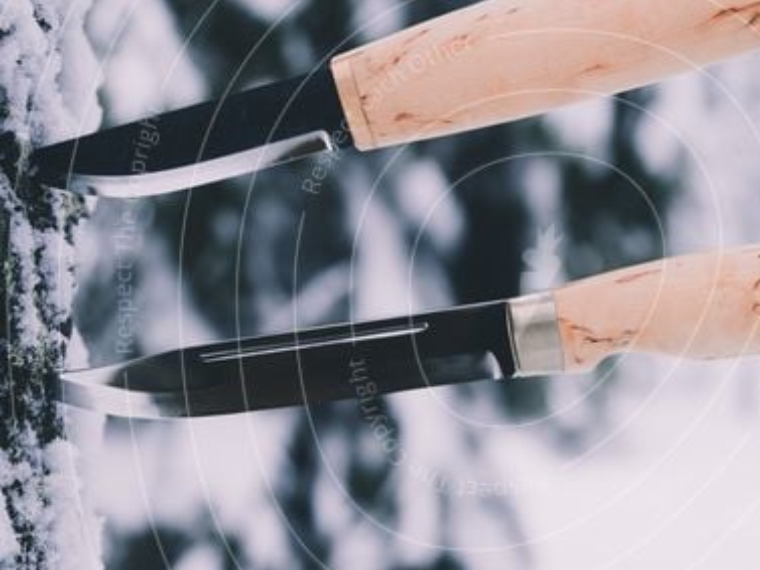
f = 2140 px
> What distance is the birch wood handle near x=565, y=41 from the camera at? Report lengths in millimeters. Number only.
498
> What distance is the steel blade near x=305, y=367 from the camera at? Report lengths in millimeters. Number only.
525
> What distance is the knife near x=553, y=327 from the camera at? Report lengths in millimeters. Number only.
508
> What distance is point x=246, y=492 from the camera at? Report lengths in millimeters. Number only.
557
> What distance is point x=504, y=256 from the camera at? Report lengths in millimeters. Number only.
557
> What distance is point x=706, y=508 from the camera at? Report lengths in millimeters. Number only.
568
